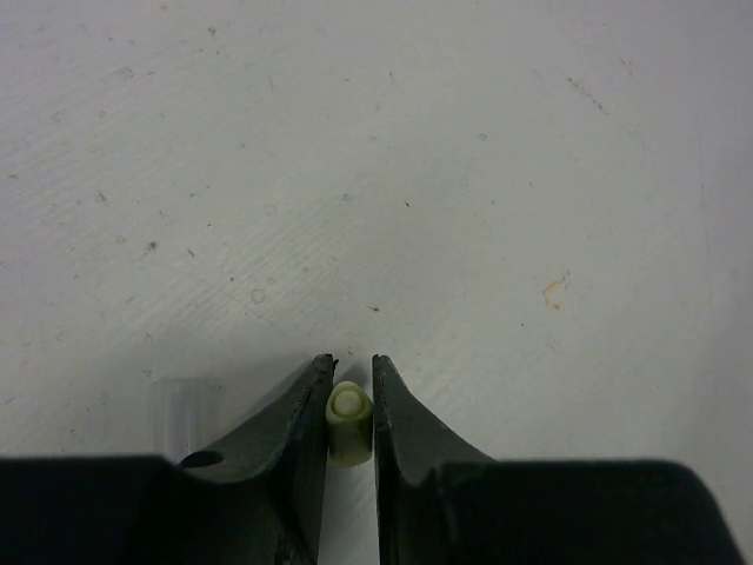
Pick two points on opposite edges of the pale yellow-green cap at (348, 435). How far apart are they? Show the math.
Physical span ≈ 2.2 cm
Edges: (348, 381), (348, 466)
Span in pixels = 466 - 381 = 85 px
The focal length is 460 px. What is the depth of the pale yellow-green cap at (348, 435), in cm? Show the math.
Distance from the camera = focal length × physical span / span in pixels = 460 × 2.2 / 85 = 11.9 cm
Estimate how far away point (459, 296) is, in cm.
17.7
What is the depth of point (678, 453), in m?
0.21
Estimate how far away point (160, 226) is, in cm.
14.1
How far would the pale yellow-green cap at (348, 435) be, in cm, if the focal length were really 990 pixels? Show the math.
Distance from the camera = focal length × physical span / span in pixels = 990 × 2.2 / 85 = 25.6 cm
